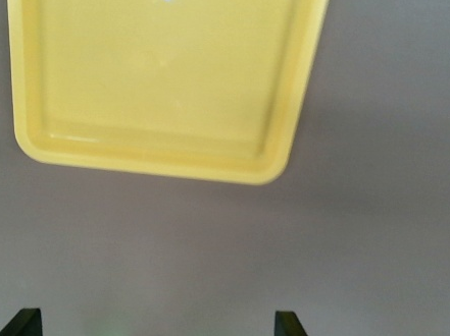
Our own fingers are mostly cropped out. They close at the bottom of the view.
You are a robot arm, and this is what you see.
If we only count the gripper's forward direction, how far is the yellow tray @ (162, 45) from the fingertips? 0.31 m.
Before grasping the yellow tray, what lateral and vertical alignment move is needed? 0.02 m left, 0.18 m up.
